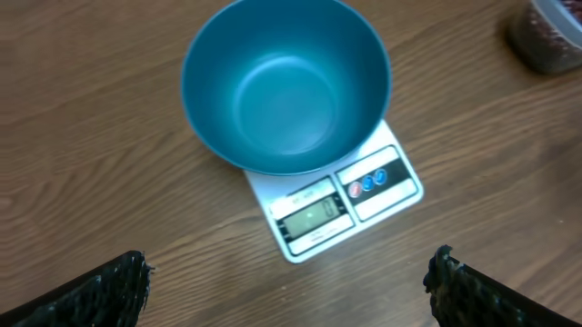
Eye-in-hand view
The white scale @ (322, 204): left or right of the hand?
right

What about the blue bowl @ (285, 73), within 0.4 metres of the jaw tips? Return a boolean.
True

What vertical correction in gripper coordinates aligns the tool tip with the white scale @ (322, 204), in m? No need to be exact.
0.09 down

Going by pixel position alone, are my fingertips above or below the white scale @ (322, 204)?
Below

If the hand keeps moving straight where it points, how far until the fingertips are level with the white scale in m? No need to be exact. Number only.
0.17

